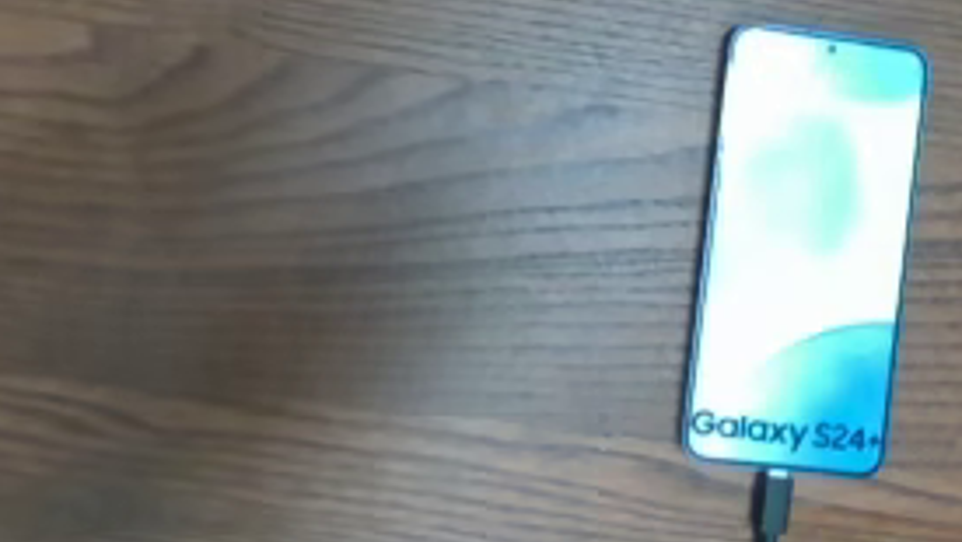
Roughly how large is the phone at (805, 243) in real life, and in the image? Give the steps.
Actual size: about 15.6 cm
Opposite edges: (781, 465), (829, 35)
Size in the image = sqrt((829 - 781)^2 + (465 - 35)^2) = 433 px
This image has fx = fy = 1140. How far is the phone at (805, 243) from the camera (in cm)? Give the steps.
Depth = focal length * actual size / size in the image = 1140 * 15.6 / 433 = 41.1 cm
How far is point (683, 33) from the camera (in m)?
0.416
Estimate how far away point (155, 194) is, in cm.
39.5
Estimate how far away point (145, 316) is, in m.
0.393
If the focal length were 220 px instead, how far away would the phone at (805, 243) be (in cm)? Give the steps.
Depth = focal length * actual size / size in the image = 220 * 15.6 / 433 = 7.9 cm
